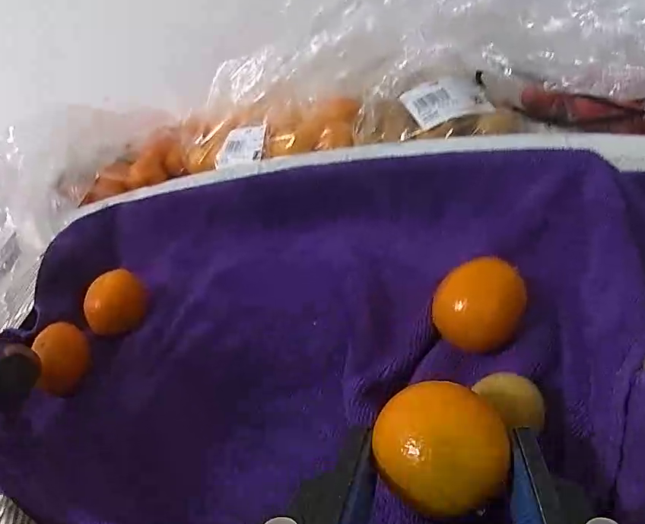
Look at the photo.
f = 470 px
(1) Give me the range from the camera to the point at (524, 14).
Solution: 0.279 m
(2) Tell me the distance from the viewpoint to the point at (599, 74).
Solution: 0.220 m
(3) Need depth of the point at (370, 115) from the camera.
Solution: 0.309 m
(4) I'd like to know which is nearer the camera: the point at (357, 49) or the point at (262, 375).
Solution: the point at (262, 375)
